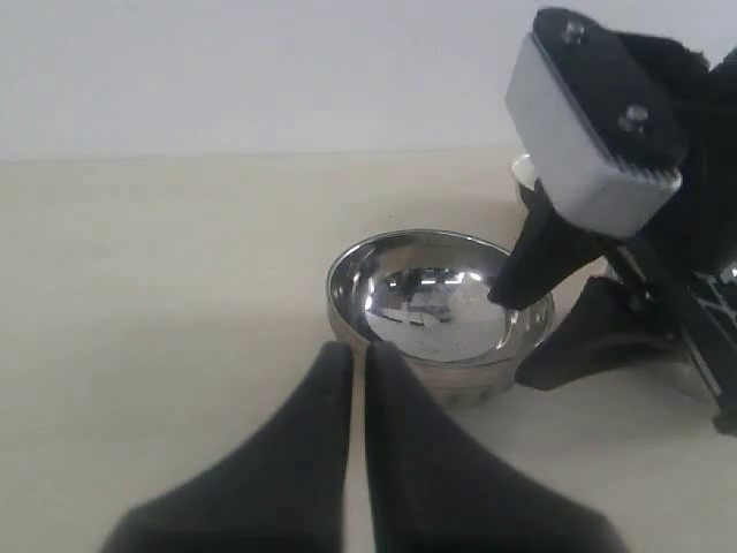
<question>Does pixel column 732, row 334 appear closer to the camera than pixel column 82, row 459 in this picture?</question>
<answer>Yes</answer>
<question>Give the pixel coordinates of the counter.</question>
<answer>column 151, row 289</answer>
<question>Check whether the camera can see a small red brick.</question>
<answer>No</answer>
